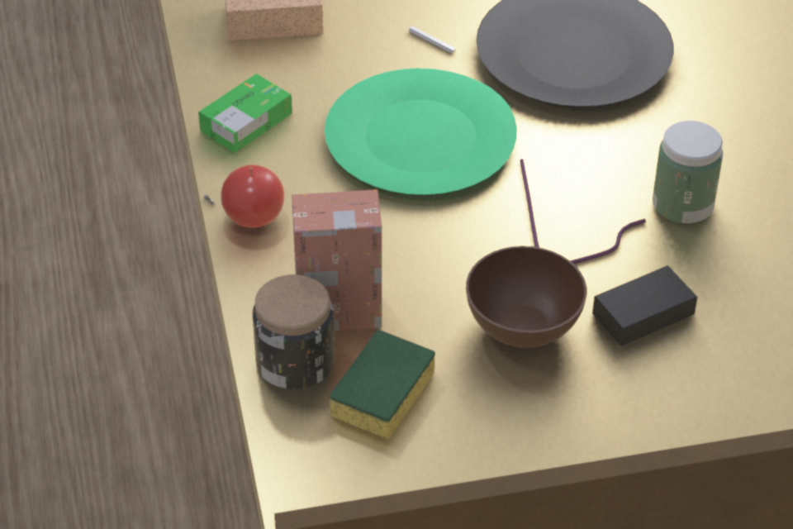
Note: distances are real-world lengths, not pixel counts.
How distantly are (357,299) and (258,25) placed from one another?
56.0 cm

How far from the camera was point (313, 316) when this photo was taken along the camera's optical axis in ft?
6.663

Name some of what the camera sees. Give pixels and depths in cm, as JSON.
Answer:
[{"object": "box", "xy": [245, 112], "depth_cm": 237.8}]

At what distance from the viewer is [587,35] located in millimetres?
2544

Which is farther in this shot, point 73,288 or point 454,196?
point 73,288

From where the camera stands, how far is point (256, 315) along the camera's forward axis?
80.57 inches

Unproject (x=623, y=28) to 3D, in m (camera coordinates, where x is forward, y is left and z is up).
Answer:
(2.550, -0.310, 0.323)

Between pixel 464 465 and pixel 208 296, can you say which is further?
pixel 208 296

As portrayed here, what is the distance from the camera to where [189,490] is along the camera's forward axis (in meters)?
2.977

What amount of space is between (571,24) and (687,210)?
41.3 centimetres

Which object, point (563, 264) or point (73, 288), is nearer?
point (563, 264)

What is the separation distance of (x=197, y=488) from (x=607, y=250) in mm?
1004

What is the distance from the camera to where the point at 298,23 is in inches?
99.59

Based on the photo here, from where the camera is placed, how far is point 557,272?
217.1cm

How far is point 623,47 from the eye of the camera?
2.525 m

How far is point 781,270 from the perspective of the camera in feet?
7.315

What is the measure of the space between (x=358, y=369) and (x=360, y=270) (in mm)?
112

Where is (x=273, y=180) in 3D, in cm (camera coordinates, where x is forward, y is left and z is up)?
(224.3, 14.9, 10.1)
